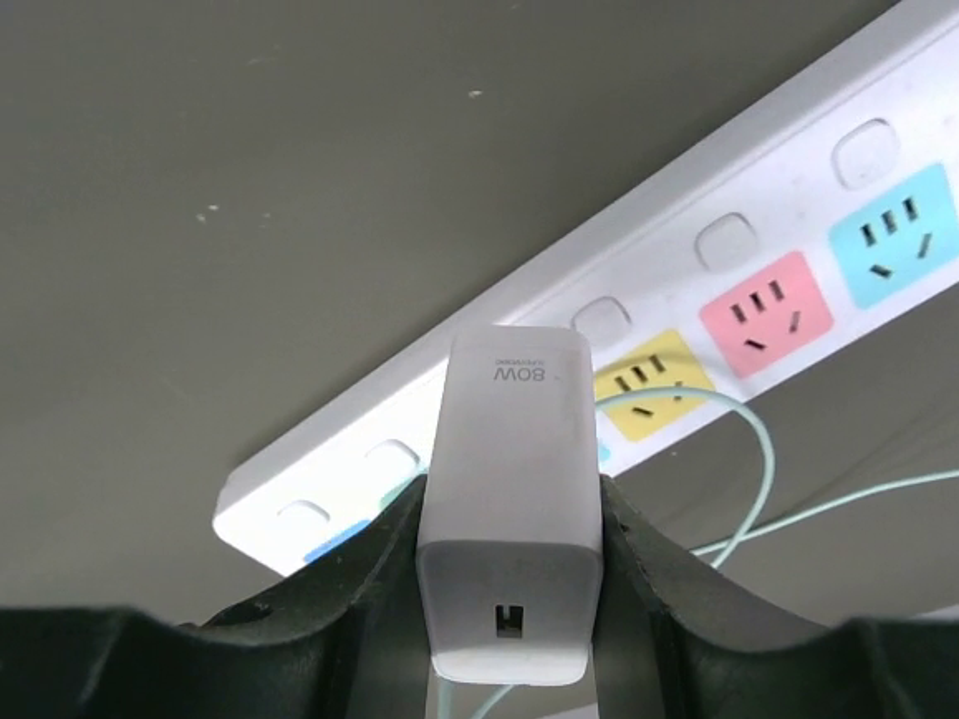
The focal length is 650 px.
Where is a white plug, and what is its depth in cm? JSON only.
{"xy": [509, 559], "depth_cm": 11.0}
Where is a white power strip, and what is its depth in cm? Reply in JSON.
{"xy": [896, 166], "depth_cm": 17.5}
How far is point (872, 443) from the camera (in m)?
0.283
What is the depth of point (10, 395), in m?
0.223
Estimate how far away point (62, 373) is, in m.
0.220
